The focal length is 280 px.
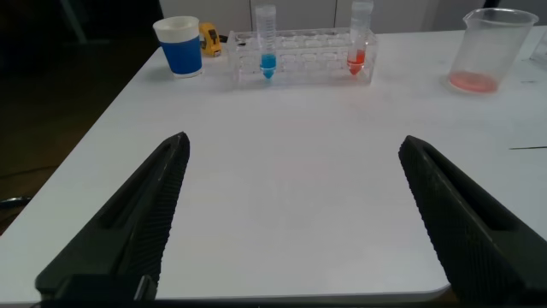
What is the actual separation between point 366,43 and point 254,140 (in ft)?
0.796

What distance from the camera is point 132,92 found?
483mm

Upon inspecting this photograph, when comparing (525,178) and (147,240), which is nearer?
(147,240)

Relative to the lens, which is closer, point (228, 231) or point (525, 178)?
point (228, 231)

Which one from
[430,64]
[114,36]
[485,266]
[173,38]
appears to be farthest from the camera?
[114,36]

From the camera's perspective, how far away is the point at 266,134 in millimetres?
374

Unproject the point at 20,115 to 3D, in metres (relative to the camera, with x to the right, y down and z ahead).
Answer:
(-1.712, -0.261, 1.887)

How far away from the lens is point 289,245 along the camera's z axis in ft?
0.813

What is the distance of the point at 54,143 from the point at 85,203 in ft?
5.627

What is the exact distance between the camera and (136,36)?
2.917 meters

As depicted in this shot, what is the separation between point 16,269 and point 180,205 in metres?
0.148

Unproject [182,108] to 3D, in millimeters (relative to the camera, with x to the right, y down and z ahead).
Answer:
(-135, -70, 435)

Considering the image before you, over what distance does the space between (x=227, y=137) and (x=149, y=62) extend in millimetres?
327

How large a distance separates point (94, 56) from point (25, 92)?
68.0 centimetres

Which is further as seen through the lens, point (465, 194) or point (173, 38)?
point (173, 38)

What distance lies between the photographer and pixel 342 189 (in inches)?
11.59

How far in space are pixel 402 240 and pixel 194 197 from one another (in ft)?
0.682

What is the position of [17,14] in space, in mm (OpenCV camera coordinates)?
(-2159, -1187, 2363)

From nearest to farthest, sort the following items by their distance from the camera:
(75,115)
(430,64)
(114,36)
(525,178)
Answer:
(525,178), (430,64), (75,115), (114,36)

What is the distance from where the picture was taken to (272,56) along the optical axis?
44.5 cm

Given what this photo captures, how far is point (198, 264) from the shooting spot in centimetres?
23.9

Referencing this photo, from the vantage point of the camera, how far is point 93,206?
0.295 m

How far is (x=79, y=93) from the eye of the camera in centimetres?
207.2
